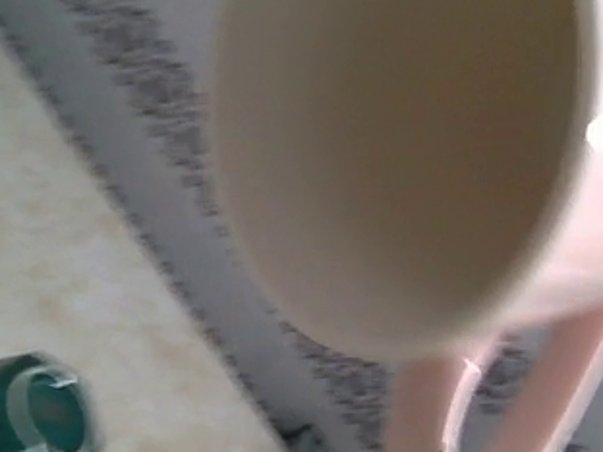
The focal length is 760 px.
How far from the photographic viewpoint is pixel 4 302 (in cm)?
52.9

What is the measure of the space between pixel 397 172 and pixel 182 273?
0.67m

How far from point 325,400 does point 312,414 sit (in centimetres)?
2.2

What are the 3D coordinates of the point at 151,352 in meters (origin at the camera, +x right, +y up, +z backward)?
(-0.124, -0.106, -0.639)

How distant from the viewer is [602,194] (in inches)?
3.70

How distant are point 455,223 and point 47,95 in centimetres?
71.8

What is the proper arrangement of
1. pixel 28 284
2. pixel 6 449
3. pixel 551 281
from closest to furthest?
pixel 551 281 → pixel 6 449 → pixel 28 284

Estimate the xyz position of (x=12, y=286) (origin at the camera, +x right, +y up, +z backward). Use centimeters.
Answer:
(-20.2, -4.3, -54.5)

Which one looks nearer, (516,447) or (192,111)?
(516,447)

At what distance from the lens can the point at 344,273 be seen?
0.13m

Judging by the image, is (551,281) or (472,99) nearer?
(551,281)

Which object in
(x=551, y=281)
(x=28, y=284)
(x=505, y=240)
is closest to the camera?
(x=551, y=281)

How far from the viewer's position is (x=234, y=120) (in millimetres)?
139

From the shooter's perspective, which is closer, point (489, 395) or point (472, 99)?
point (472, 99)

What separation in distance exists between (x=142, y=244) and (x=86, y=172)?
0.08 meters

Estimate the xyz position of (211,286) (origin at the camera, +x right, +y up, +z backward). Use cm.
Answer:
(-9.2, -6.3, -79.4)

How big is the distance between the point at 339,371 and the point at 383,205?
660 millimetres

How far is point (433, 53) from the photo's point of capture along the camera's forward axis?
14.2cm

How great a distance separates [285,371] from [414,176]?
673 millimetres

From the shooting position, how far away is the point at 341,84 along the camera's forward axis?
14.3cm

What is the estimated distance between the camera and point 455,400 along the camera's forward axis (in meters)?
0.12

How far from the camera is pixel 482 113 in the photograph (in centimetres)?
14.5

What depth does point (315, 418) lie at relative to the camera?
802 millimetres
